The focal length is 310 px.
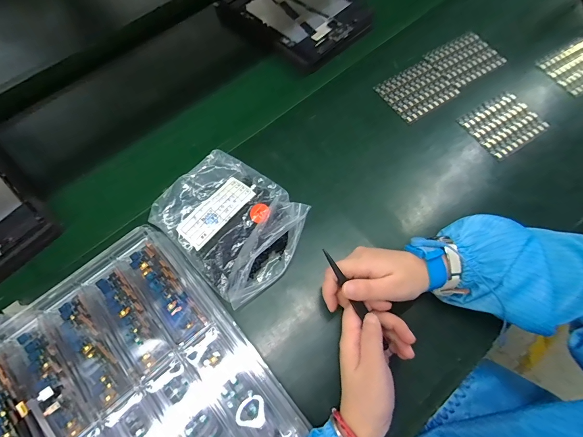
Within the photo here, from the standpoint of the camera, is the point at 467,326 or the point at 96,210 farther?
the point at 96,210

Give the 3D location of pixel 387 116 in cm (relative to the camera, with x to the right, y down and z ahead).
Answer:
(13.8, -14.7, 45.4)

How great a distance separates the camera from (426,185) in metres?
0.415

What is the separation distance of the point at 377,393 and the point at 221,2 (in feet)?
2.088

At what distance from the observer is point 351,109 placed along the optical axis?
0.455m

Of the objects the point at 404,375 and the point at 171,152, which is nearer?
the point at 404,375

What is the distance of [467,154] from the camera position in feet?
1.394

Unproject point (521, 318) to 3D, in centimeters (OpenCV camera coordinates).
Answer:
(22.3, 9.7, 30.4)

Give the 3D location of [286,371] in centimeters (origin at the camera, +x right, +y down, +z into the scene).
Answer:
(-0.6, 16.2, 33.3)

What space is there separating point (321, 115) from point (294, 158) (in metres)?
0.077

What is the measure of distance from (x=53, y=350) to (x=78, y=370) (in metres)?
0.036

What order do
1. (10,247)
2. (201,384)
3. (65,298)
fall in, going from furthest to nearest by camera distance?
(10,247), (65,298), (201,384)

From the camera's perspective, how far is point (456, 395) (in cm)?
41.5

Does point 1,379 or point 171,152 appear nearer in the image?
point 1,379

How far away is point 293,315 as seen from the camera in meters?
0.354

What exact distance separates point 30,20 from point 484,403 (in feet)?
4.401

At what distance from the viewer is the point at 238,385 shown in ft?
0.962

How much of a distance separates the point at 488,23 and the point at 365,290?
62.4 centimetres

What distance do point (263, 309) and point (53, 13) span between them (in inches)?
45.51

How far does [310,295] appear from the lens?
36.1cm

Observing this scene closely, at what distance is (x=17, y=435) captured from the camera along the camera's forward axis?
0.274 metres

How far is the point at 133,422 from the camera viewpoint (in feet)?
0.920

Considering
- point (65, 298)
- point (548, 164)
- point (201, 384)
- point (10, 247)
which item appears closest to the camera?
point (201, 384)
